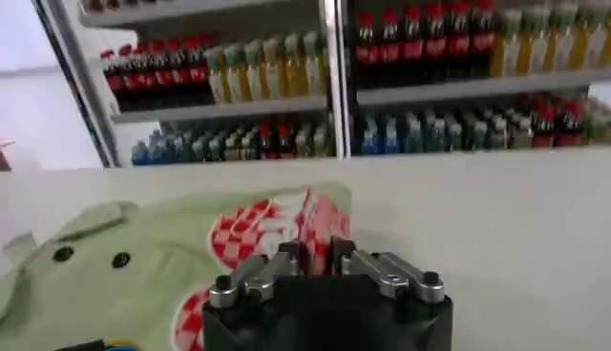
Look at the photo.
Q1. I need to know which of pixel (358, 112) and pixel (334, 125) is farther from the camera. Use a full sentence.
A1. For pixel (358, 112) versus pixel (334, 125), the deeper object is pixel (358, 112).

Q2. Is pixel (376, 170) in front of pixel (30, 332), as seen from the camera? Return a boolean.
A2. false

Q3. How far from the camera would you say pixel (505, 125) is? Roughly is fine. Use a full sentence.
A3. Pixel (505, 125) has a depth from the camera of 107 centimetres.

